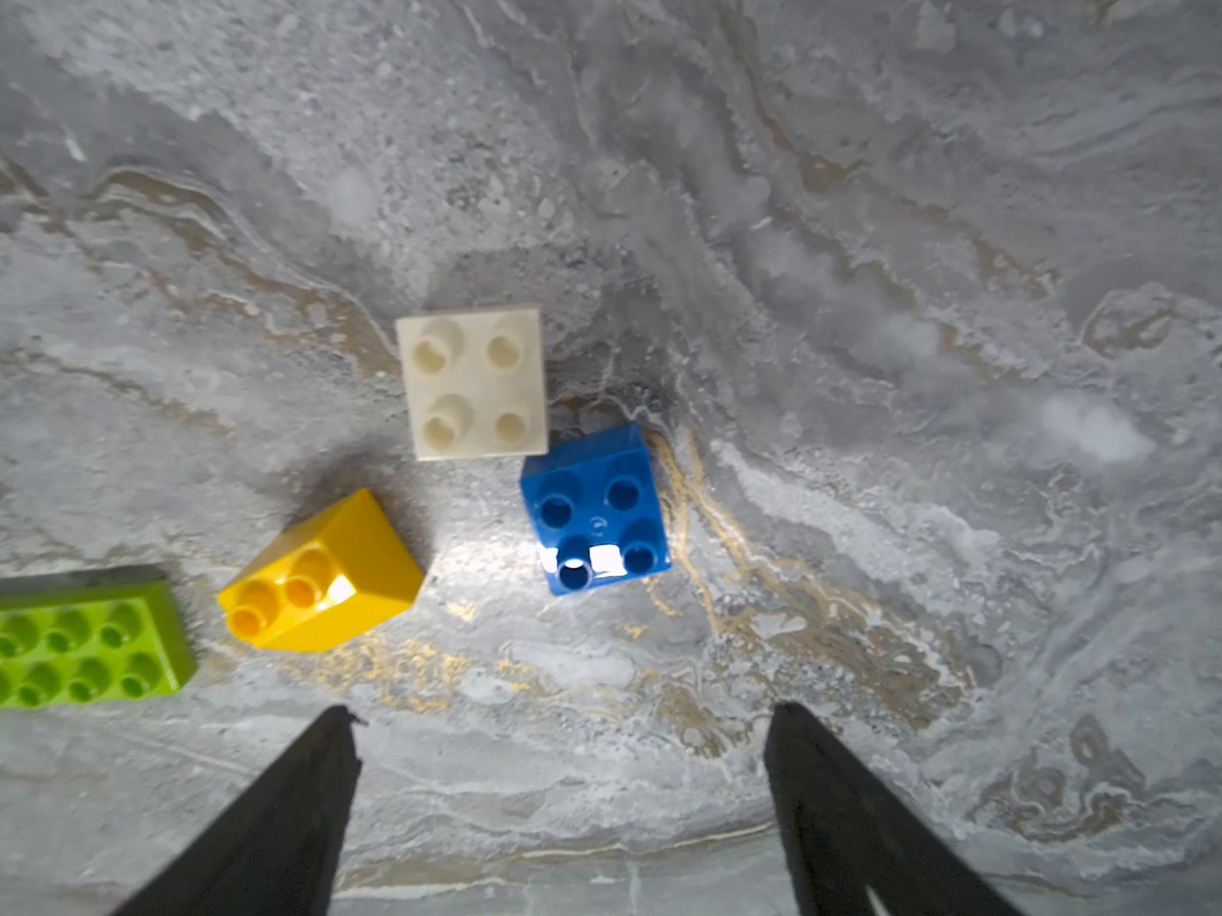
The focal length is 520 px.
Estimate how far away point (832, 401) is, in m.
0.138
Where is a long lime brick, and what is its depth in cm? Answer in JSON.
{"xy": [67, 637], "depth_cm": 15.4}
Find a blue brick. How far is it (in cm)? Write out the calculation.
Pixel: (595, 509)
Opposite edges: (532, 526), (657, 495)
Size in the image = √((657 − 532)² + (526 − 495)²) = 129 px
Actual size ≈ 3.1 cm
Distance from the camera = focal length × actual size / size in the image = 520 × 3.1 / 129 = 12.5 cm
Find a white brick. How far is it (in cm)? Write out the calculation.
Pixel: (472, 383)
Opposite edges: (404, 389), (545, 380)
Size in the image = √((545 − 404)² + (389 − 380)²) = 141 px
Actual size ≈ 3.2 cm
Distance from the camera = focal length × actual size / size in the image = 520 × 3.2 / 141 = 11.8 cm
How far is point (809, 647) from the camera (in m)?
0.160
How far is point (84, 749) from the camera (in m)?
0.179
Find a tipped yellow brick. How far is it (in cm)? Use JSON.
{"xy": [321, 580], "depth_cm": 12.3}
